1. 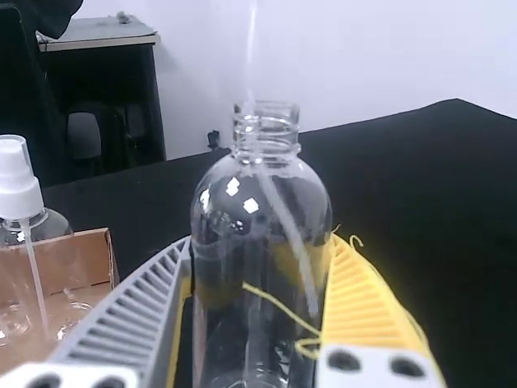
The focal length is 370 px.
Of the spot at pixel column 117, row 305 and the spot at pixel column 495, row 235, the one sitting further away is the spot at pixel column 495, row 235.
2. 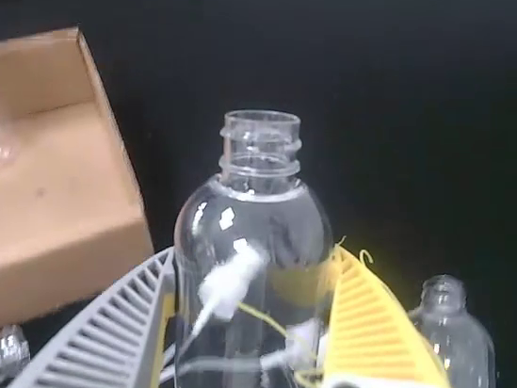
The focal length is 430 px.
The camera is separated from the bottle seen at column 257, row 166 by 11 centimetres.
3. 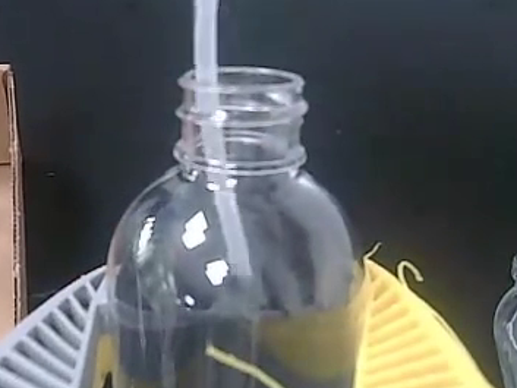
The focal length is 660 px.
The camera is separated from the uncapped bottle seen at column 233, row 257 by 10 centimetres.
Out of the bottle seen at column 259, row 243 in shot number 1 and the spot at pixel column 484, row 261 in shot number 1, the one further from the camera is the spot at pixel column 484, row 261 in shot number 1.
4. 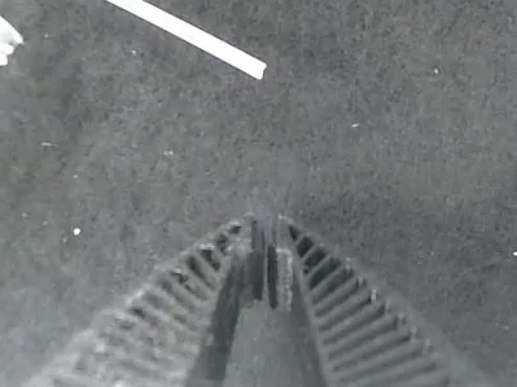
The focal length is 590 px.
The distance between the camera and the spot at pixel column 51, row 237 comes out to 14 centimetres.
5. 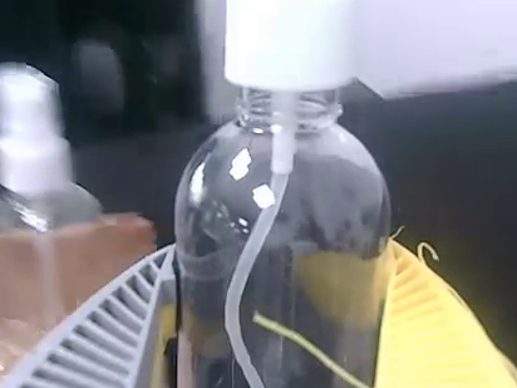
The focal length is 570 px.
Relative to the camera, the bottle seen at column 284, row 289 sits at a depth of 11 centimetres.
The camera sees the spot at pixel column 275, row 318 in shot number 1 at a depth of 11 centimetres.
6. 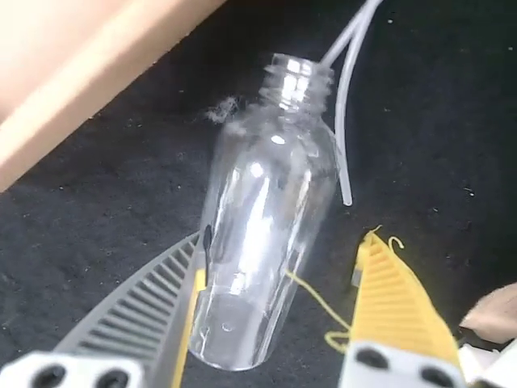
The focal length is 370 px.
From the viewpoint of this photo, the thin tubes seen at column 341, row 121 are 14 centimetres away.
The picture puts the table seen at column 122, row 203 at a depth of 17 centimetres.
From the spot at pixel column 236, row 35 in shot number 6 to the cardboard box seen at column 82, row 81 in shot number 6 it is 7 centimetres.
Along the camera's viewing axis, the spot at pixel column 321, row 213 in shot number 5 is 11 centimetres out.
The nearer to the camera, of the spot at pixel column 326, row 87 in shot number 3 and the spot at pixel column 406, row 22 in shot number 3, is the spot at pixel column 326, row 87 in shot number 3.
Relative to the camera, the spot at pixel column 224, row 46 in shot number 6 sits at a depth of 14 centimetres.
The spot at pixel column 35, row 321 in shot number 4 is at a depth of 15 centimetres.
